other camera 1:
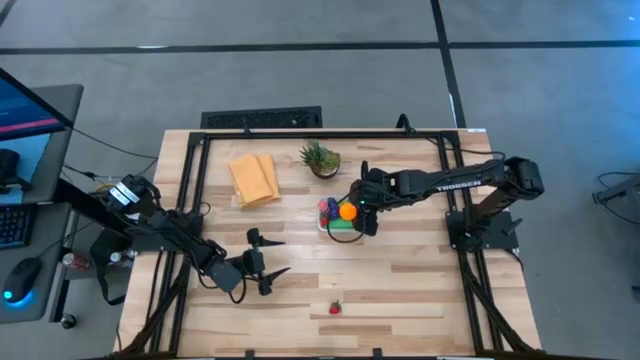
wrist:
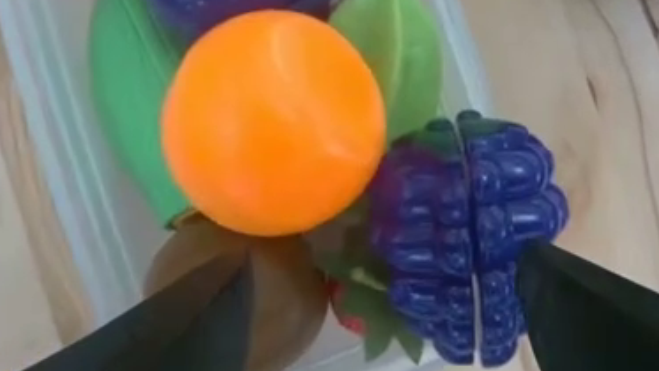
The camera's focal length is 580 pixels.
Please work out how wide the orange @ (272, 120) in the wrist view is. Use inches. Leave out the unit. 2.0
